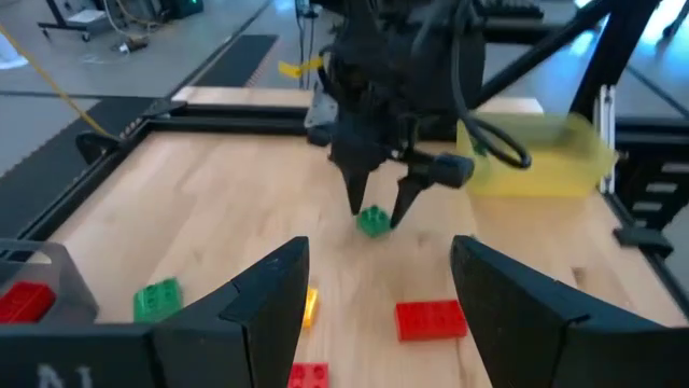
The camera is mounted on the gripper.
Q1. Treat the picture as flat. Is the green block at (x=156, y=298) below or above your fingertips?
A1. The green block at (x=156, y=298) appears below the fingertips in the picture.

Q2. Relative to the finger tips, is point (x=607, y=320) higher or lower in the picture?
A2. Point (x=607, y=320) is lower in the picture.

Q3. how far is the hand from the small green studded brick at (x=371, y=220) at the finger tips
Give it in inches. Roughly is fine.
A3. The fingertips are 12in from the small green studded brick at (x=371, y=220).

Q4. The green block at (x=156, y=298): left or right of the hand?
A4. The green block at (x=156, y=298)? left.

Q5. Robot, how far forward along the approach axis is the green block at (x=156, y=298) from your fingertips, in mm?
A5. Still 193mm.

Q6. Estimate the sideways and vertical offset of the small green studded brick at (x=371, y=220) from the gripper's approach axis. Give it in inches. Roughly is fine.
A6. The alignment correction needed for the small green studded brick at (x=371, y=220) in the gripper's frame is 1in right and 5in down.

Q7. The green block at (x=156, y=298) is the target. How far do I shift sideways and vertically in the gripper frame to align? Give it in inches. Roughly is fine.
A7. To center the green block at (x=156, y=298) on the tool axis, the gripper moves 8in left and 6in down.

